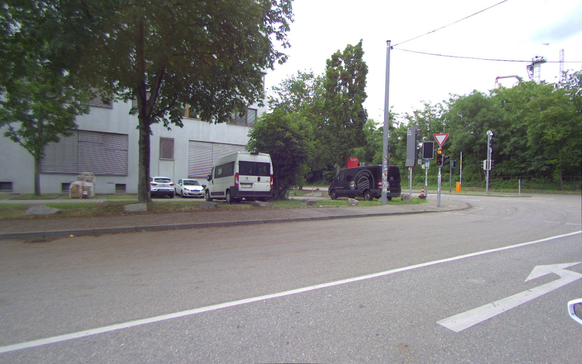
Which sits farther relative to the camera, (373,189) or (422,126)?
(422,126)

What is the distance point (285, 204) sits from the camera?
45.6 ft

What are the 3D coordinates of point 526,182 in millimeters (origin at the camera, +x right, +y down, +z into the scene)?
(27622, -212, 35406)

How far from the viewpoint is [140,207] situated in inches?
432

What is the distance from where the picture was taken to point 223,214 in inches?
423

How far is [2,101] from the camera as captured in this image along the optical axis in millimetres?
19033

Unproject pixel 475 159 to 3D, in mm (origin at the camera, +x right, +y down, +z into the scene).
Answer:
(24028, -3157, 39360)

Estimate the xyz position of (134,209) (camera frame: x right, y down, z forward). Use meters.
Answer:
(-5.75, 0.88, 10.79)

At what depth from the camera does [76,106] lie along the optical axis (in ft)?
67.4

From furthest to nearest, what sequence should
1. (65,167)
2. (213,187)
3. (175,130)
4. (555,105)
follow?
(555,105)
(175,130)
(65,167)
(213,187)

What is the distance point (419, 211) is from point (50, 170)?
26.4 metres

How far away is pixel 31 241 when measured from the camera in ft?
21.9

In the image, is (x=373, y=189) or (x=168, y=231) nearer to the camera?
(x=168, y=231)

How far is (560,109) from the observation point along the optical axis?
101 ft

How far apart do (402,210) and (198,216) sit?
371 inches

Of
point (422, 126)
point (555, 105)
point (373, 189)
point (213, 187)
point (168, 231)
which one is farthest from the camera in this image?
point (422, 126)

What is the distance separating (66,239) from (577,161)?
4202 centimetres

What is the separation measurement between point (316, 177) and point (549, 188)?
1752 inches

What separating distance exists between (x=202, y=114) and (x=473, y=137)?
39.9 m

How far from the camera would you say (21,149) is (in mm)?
21989

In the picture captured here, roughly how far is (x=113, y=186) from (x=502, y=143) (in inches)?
1704

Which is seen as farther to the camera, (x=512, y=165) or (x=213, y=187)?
(x=512, y=165)

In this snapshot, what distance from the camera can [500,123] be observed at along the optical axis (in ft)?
123
